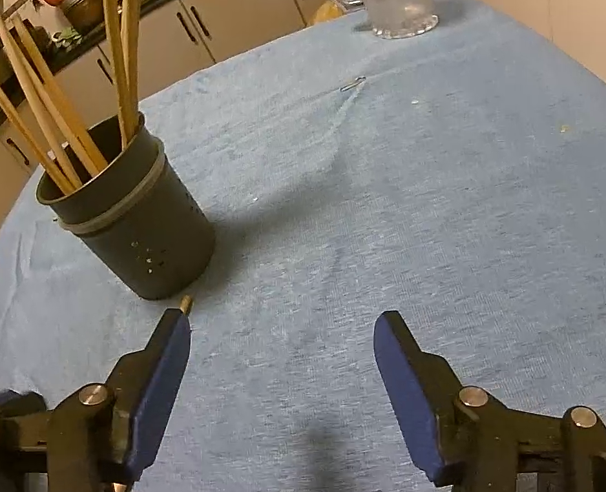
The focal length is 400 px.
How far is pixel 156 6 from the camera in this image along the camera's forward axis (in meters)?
1.13

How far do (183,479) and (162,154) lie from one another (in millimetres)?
176

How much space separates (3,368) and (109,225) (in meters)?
0.21

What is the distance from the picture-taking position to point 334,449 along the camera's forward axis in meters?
0.15

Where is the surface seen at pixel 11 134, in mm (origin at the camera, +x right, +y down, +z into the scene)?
(-1036, -380, 1094)

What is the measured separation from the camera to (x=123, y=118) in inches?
7.44

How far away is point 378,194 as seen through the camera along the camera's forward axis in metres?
0.24

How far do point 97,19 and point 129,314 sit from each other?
5.673ft

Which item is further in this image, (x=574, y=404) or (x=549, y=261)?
(x=549, y=261)

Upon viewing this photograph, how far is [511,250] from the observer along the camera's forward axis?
0.599 ft

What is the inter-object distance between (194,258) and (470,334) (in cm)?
16.8

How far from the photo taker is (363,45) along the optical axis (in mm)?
387

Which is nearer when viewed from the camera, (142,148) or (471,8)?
(142,148)

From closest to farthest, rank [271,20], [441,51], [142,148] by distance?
1. [142,148]
2. [441,51]
3. [271,20]

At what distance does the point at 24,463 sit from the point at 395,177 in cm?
23.7

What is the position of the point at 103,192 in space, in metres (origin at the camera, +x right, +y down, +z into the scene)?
(-0.102, -0.026, 0.183)

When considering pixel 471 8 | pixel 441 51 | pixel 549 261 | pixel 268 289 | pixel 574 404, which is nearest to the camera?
pixel 574 404

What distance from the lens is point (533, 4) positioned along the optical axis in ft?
1.41

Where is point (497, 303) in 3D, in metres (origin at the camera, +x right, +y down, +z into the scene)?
(0.091, 0.028, 0.169)

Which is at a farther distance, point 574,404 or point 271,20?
point 271,20

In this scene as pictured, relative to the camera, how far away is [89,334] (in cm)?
25.2

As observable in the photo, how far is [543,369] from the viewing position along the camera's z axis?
0.464ft

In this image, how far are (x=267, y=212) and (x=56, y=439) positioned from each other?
0.22 metres
